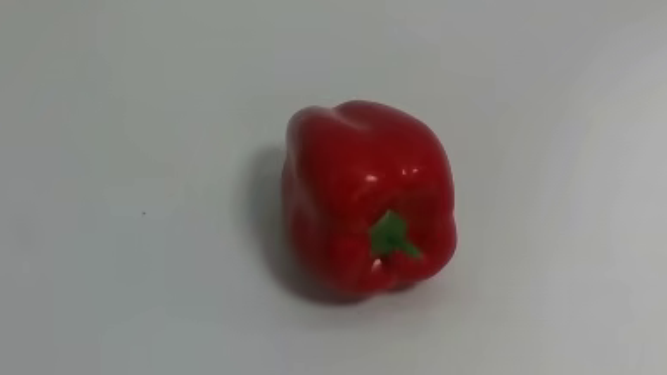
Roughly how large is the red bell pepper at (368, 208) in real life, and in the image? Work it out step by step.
Actual span ~ 8.9 cm
Edge pixels: (362, 100), (374, 296)
Apparent span = sqrt((374 - 362)**2 + (296 - 100)**2) = 196 px
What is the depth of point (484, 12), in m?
0.575
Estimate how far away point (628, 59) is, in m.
0.553
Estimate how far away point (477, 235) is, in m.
0.478
